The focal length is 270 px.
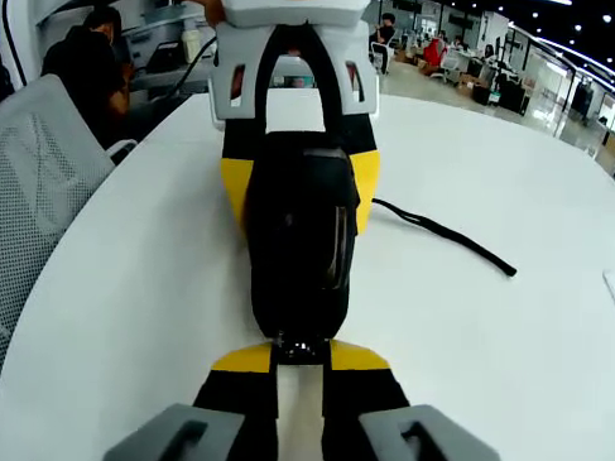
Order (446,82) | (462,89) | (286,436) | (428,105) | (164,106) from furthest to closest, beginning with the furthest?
1. (446,82)
2. (462,89)
3. (164,106)
4. (428,105)
5. (286,436)

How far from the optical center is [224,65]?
0.121 meters

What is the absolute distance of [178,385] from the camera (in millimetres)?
113

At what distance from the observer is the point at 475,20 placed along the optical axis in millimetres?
3418

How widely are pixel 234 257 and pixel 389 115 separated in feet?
1.093

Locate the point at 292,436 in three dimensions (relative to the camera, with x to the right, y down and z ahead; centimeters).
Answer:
(-0.7, 9.9, 10.0)

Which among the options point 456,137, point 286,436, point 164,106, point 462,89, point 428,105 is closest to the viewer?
point 286,436

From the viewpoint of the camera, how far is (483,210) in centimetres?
22.4

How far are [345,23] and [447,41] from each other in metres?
6.139

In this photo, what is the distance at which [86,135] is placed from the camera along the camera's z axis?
0.732 feet

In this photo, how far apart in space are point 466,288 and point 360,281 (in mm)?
79

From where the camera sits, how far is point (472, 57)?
3.344m

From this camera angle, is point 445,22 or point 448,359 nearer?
point 448,359

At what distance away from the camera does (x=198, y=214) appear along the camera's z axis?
0.205m

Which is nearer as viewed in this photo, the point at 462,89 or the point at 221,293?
the point at 221,293

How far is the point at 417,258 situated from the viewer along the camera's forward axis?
181 millimetres

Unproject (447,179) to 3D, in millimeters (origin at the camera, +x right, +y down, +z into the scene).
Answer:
(152, -53, 257)

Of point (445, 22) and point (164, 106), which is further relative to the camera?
point (445, 22)

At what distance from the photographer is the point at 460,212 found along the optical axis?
22.0 centimetres

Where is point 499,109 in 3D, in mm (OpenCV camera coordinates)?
(3230, -1977, 3262)

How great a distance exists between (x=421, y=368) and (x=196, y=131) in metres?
0.353

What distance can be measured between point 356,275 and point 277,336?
0.249 ft

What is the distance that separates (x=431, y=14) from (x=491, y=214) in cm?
603.4
